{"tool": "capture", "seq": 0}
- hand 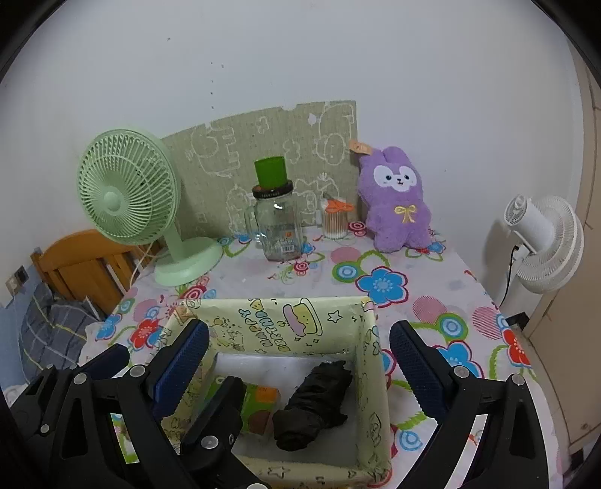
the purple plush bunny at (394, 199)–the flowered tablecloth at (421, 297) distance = 0.18 metres
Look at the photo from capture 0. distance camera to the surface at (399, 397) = 0.19 metres
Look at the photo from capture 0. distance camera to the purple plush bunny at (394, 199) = 0.38 metres
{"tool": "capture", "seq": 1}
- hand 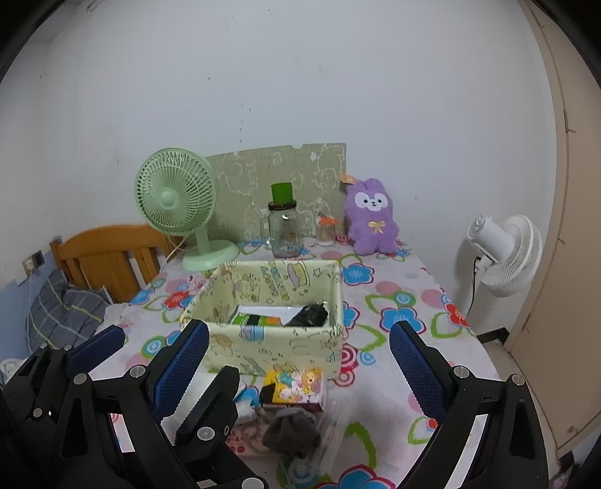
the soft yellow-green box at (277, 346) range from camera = 0.24 metres
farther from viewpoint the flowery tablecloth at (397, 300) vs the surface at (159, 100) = The surface at (159, 100)
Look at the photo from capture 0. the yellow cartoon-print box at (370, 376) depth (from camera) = 0.14 metres
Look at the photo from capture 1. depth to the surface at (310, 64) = 0.48 metres
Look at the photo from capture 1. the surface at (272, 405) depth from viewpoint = 0.22 metres
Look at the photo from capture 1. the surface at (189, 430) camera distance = 0.06 metres
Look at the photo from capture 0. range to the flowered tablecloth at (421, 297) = 0.30 metres
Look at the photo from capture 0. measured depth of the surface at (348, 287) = 0.35 metres
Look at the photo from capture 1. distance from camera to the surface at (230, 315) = 0.37 metres
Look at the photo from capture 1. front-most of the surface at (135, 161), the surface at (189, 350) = The surface at (189, 350)
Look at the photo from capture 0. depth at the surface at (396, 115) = 0.40 metres
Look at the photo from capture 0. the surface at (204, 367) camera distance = 0.23 metres
